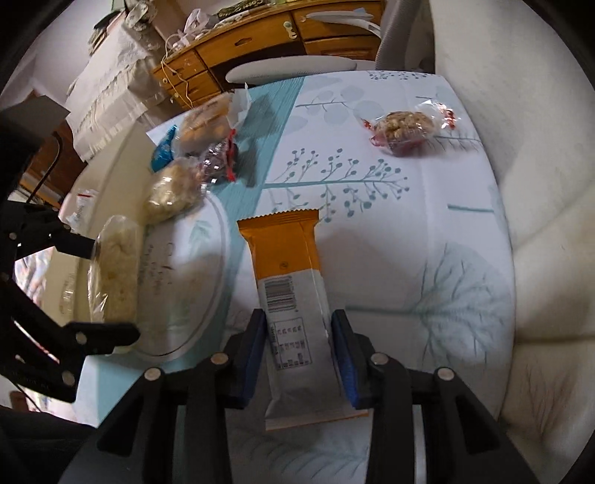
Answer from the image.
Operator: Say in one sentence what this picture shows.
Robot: A black two-fingered gripper is positioned around an orange and white packet on a table covered with a plant-print cloth, with other wrapped items nearby.
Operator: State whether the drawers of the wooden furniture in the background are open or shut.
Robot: Shut
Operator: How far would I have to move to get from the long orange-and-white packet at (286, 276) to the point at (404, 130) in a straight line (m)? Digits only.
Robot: 0.148
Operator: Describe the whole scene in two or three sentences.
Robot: A table with a white and teal plant-print cloth holds several wrapped items, including a long packet between the dark fingers of a gripper. Other clear-wrapped items sit toward the left and at the upper right of the table. Wooden furniture with drawers stands in the background, and pale upholstery is on the right.
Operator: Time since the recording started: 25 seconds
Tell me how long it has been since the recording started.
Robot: It has been 25 seconds since the recording started.
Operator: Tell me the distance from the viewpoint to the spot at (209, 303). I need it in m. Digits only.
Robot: 0.178
